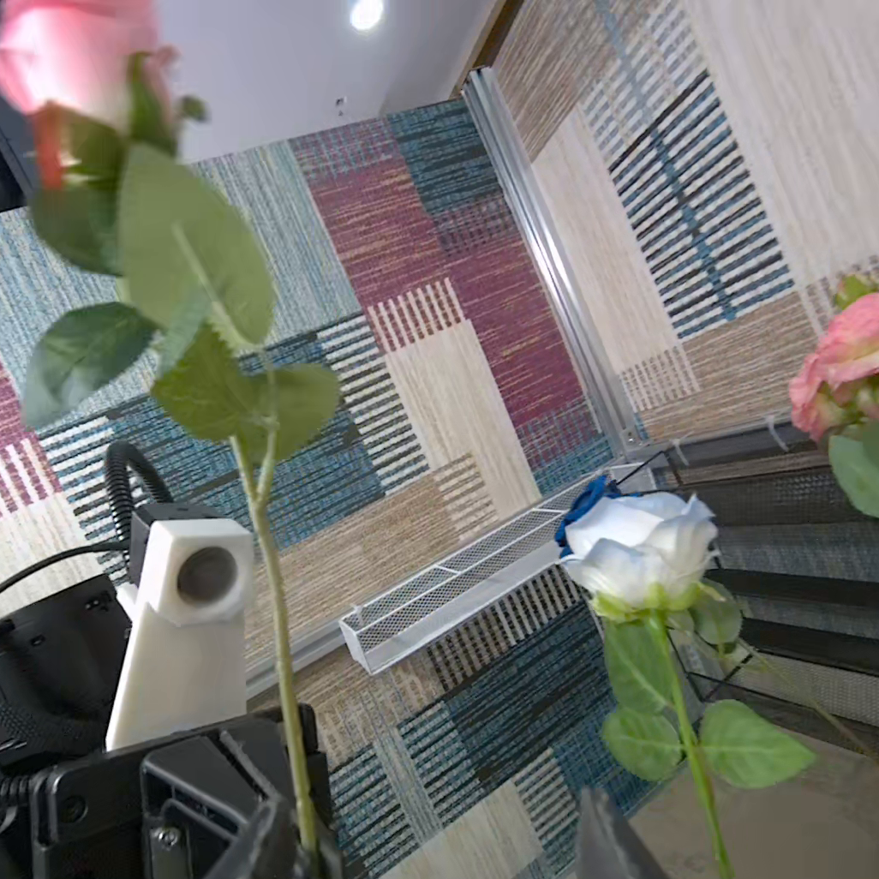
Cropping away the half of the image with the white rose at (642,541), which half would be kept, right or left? left
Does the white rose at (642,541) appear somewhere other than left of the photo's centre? yes
